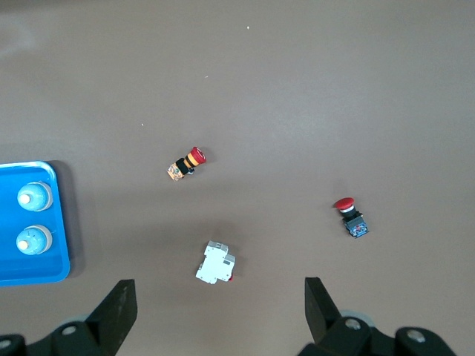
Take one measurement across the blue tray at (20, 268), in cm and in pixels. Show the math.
Physical size ≈ 26.4 cm
Edge pixels: (34, 162), (34, 283)
Size in pixels = 283 - 162 = 121 px
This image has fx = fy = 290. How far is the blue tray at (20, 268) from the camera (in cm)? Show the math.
Distance = focal length * physical size / size in pixels = 290 * 26.4 / 121 = 63.3 cm
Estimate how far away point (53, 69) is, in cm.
59.9
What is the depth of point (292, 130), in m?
0.592
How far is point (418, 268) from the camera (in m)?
0.611
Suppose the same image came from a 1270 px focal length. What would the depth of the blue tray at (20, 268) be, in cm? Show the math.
Distance = focal length * physical size / size in pixels = 1270 * 26.4 / 121 = 277.1 cm
